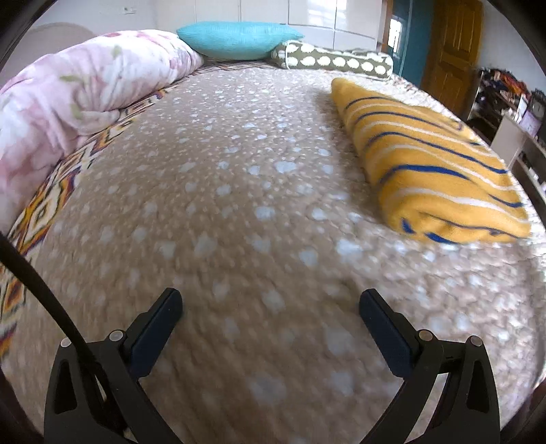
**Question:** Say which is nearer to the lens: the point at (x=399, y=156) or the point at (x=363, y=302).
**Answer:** The point at (x=363, y=302).

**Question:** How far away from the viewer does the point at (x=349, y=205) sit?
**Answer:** Approx. 152 millimetres.

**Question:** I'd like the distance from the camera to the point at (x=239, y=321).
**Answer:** Approx. 102 millimetres.

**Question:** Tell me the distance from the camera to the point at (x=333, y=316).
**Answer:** Approx. 103 millimetres.

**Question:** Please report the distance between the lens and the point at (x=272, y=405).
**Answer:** Approx. 72 millimetres.

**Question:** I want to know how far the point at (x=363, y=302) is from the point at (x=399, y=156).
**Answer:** Approx. 102 millimetres.

